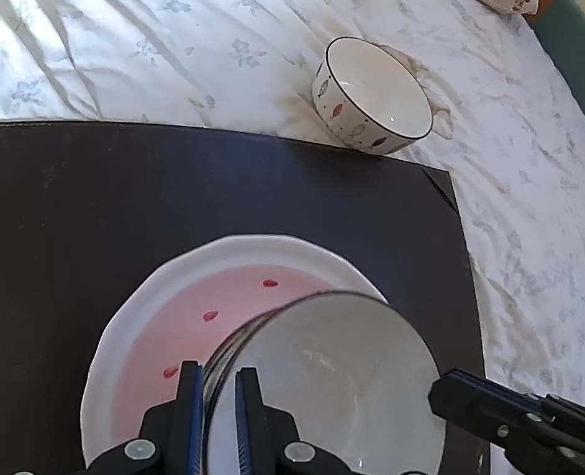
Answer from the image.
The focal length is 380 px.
How far away from the viewer does the white floral bedsheet @ 152,7 sit (centimetres)? Roughly is fine.
Answer:
28 cm
How far away from the viewer does the white bowl @ 329,410 sit (centimetres)? Roughly is fine.
Answer:
14 cm
How far away from the viewer does the pink plate @ 152,342 sit (centimetres)? Roughly is fine.
Answer:
17 cm
How far away from the viewer does the spot at pixel 101,195 sit (centimetres)? Roughly is fine.
Answer:
21 cm
How far away from the viewer does the dark brown mat @ 15,255 sit (centimetres)? Roughly is fine.
Answer:
18 cm
How far away from the viewer does the spot at pixel 53,256 sit (centimetres)? Roughly is fine.
Answer:
19 cm
